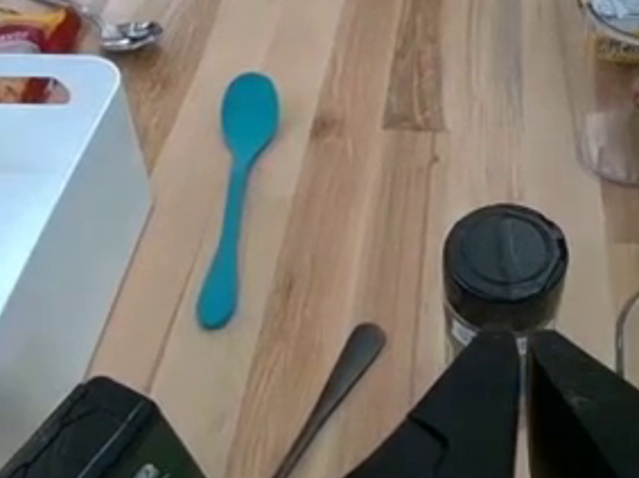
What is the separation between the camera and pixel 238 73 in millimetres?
511

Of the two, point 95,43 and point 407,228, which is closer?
point 407,228

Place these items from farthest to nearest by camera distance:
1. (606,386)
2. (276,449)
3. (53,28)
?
(53,28), (276,449), (606,386)

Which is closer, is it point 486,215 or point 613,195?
point 486,215

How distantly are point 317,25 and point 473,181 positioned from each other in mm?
192

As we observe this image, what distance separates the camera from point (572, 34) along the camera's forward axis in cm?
49.4

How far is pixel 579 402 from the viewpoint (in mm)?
74

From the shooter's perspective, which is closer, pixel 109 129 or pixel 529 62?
pixel 109 129

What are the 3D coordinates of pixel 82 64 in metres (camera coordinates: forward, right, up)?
(0.394, -0.116, 0.088)

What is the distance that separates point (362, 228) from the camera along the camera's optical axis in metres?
0.407

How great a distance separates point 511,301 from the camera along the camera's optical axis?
23.7 centimetres

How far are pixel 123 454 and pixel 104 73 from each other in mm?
209

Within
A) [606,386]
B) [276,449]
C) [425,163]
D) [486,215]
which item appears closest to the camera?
[606,386]

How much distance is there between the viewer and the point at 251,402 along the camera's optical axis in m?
0.348

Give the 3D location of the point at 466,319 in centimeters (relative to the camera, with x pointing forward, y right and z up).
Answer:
(25.4, 5.2, -2.8)

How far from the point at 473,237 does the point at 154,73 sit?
0.331 metres

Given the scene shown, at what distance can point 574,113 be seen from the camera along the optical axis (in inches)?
17.43

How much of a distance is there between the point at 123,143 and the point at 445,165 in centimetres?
17.6

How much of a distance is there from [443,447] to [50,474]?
213mm

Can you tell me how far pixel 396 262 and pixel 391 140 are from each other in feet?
0.309

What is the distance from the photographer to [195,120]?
1.585 ft

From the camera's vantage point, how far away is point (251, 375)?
0.357m

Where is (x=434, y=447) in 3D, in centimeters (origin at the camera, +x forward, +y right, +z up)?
(6.6, 1.1, -1.9)
